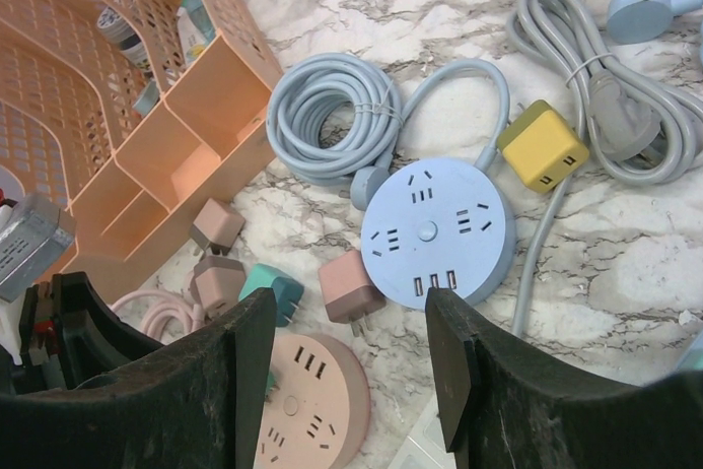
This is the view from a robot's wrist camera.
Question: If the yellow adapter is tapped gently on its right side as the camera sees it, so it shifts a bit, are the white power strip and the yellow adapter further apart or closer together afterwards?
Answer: Closer together

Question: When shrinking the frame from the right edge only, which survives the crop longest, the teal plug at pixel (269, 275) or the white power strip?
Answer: The teal plug

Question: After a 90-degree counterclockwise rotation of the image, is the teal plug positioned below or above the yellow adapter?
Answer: Below

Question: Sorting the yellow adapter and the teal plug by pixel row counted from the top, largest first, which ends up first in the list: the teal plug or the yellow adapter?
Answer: The teal plug

